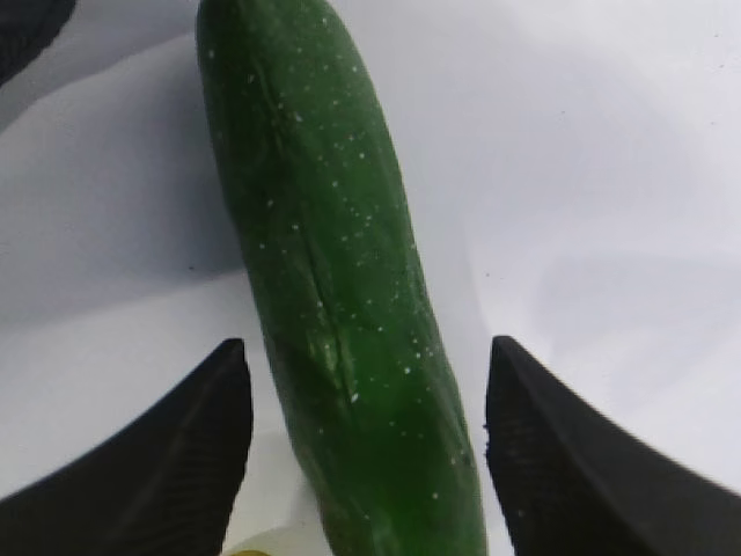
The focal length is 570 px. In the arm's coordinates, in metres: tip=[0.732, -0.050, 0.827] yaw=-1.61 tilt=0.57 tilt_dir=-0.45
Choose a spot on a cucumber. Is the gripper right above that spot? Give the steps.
Cucumber: pixel (331, 289)
Where the gripper would land: (367, 376)
Error right in the image ≈ -0.009 m
Error up in the image ≈ 0.018 m
Image right, in the arm's axes = (cos(yaw), sin(yaw)) = (cos(-1.61), sin(-1.61)) = (-0.039, -0.999)
Image up, in the arm's axes = (-sin(yaw), cos(yaw)) = (0.999, -0.039)
Move = error right * image right + error up * image up = -0.009 * (-0.039, -0.999) + 0.018 * (0.999, -0.039) = (0.018, 0.008) m
Target = tip + move = (0.732, -0.050) + (0.018, 0.008) = (0.750, -0.042) m
Distance to move = sqrt(0.018^2 + 0.008^2) = 0.01970 m
Lined up (within 0.02 m)? 0.01970 < 0.02, so yes
